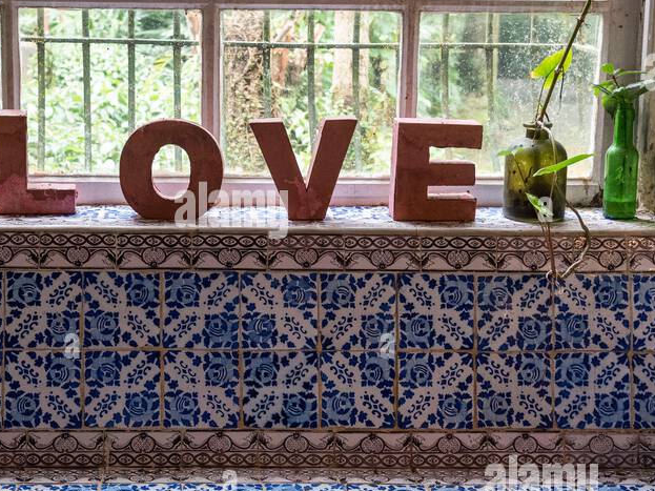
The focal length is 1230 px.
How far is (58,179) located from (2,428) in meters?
0.63

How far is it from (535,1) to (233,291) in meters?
0.98

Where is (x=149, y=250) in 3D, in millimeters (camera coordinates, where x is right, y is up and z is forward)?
(-378, -11, 2607)

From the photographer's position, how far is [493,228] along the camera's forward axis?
8.80 ft

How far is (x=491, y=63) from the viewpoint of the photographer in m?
2.91

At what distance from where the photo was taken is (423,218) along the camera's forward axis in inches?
108

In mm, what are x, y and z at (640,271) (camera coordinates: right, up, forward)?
(670, -57, 2708)

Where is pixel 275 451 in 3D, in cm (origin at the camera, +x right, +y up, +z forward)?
(-11, -44, 262)

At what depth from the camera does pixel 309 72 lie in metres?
2.90

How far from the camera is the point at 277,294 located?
8.63 ft

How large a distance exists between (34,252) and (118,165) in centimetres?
38

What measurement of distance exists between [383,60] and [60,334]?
0.99 metres

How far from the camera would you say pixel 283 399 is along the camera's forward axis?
8.61ft

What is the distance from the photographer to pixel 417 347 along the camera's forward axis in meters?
2.65

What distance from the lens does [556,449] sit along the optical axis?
266 cm

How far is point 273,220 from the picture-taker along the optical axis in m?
2.72

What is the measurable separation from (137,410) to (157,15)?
919mm

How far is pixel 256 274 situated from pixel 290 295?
0.28 feet
